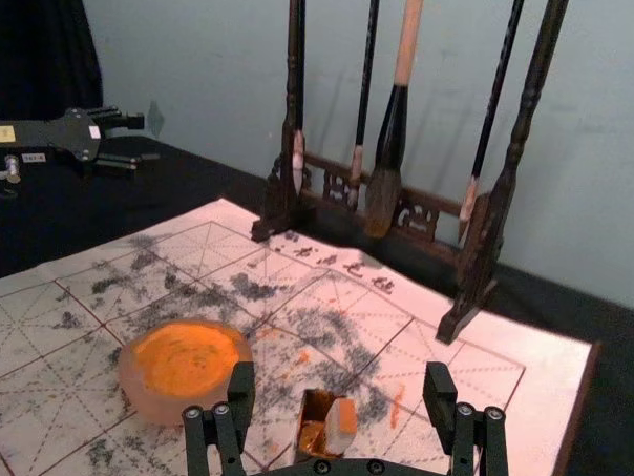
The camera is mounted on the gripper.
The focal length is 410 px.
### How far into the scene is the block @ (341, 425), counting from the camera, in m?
Approx. 0.198 metres.

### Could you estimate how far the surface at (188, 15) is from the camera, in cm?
Approx. 69.3 centimetres.

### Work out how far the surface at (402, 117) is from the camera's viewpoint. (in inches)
Approx. 14.0 inches.

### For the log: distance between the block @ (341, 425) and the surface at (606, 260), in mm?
Approx. 362 millimetres.

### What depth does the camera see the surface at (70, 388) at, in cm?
Approx. 29.9 centimetres.

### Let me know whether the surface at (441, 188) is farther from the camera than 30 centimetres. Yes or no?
Yes.

